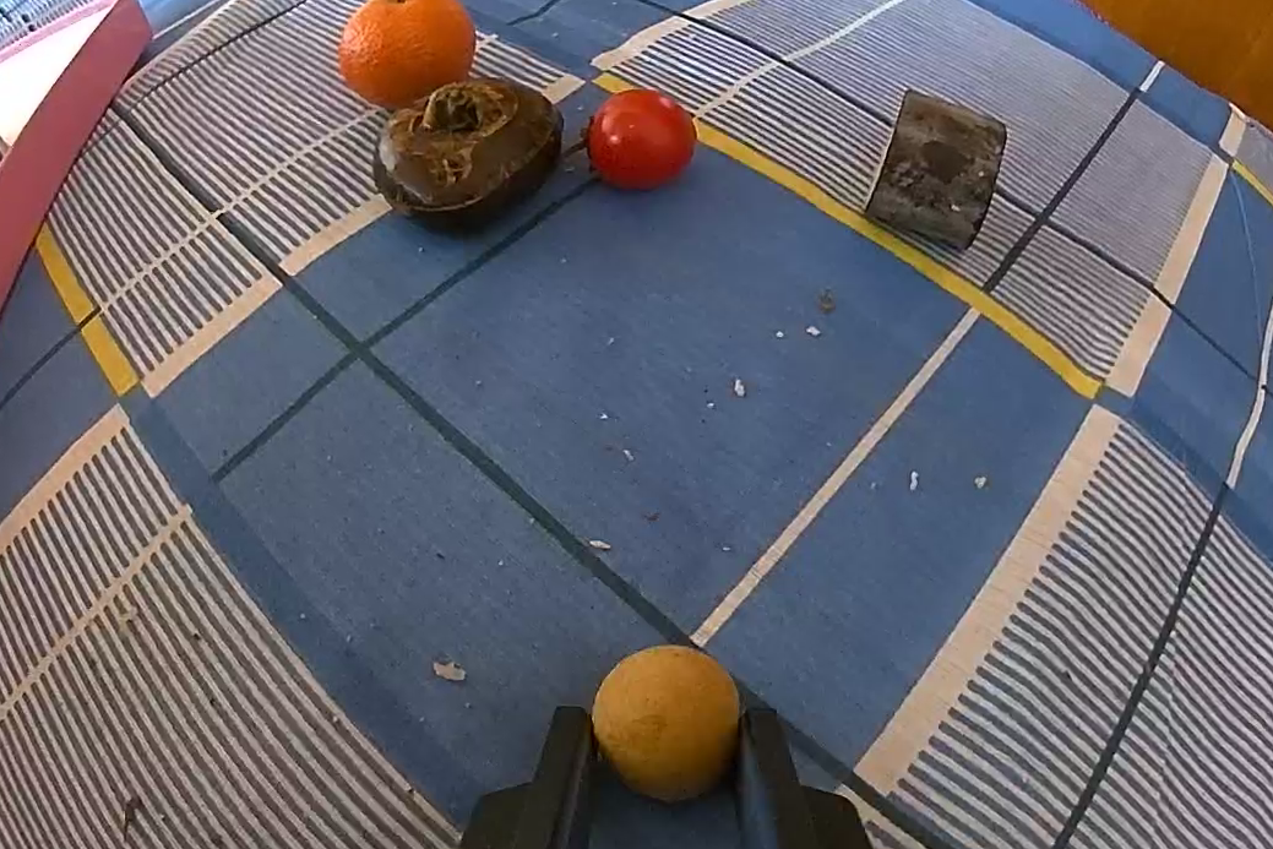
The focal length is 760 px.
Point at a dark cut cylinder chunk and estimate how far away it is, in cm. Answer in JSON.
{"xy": [937, 168], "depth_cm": 15.0}
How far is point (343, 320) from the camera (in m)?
0.158
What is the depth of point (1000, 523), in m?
0.143
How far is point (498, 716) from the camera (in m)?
0.125
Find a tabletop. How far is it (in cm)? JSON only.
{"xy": [925, 411], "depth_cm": 15.3}
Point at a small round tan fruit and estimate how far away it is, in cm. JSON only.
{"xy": [664, 723], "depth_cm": 11.0}
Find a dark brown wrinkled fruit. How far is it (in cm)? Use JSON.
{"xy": [468, 156], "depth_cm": 15.2}
